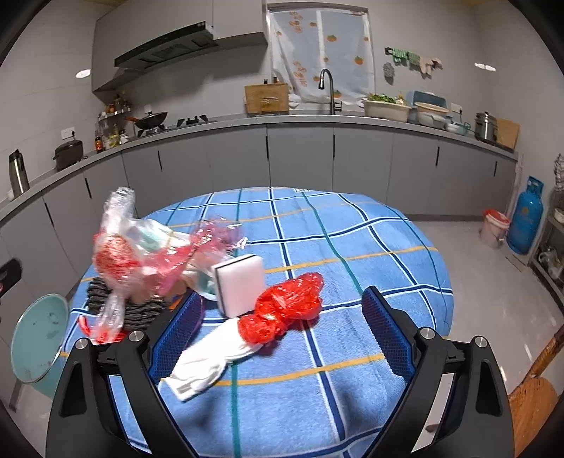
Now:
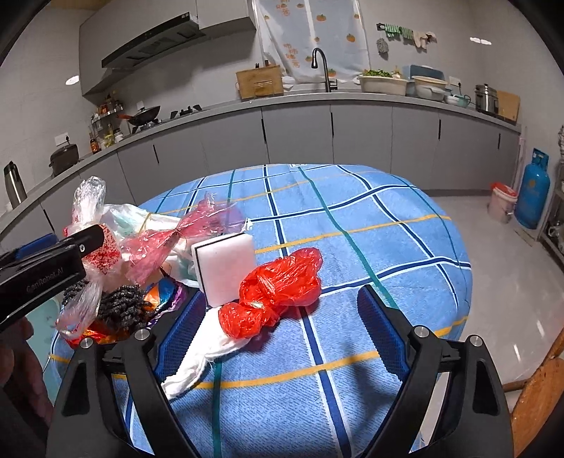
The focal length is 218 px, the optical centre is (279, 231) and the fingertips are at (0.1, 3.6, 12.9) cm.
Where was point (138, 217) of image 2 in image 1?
[161, 234]
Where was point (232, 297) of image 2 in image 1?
[246, 310]
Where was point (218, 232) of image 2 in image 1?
[230, 251]
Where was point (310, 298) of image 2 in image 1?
[313, 313]
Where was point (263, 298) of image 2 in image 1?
[275, 312]
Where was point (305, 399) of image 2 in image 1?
[309, 393]
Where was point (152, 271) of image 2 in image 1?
[174, 284]
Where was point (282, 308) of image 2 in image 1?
[290, 321]
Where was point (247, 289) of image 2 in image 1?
[262, 304]
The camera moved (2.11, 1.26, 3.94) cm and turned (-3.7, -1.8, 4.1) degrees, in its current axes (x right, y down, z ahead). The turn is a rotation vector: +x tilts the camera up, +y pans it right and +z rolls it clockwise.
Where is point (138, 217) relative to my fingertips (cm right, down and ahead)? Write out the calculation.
Match in image 1: (161, 234)
Lens distortion: too large to triangulate
Depth ≈ 19.9 cm
Right of the camera ≈ -15.2 cm
Down from the camera ≈ -1.4 cm
From the fingertips = (right, down, depth) − fingertips = (-15.2, -1.4, 19.9) − (0.1, 3.6, 12.9) = (-15.3, -5.0, 7.0) cm
Between the fingers? no
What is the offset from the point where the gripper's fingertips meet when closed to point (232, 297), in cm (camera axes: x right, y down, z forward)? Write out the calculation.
Match in image 1: (246, 310)
Lens distortion: small
With the camera's turn undone = (246, 310) rotated by (3.7, 1.8, -4.1) degrees = (259, 296)
Parallax in x = 259 − 232 = 27 px
Pixels from centre = 259 − 279 = -20 px
Depth = (focal length × move right − pixels from centre × move ahead) / parallax = (218 × 2.11 − (-20) × 3.94) / 27 = (459.98 − (-78.8)) / 27 = 538.78 / 27 = 20.0 cm
Right of the camera ≈ -4.6 cm
Down from the camera ≈ 6.4 cm
From the fingertips = (right, down, depth) − fingertips = (-4.6, 6.4, 20.0) − (0.1, 3.6, 12.9) = (-4.7, 2.8, 7.1) cm
Between the fingers? no
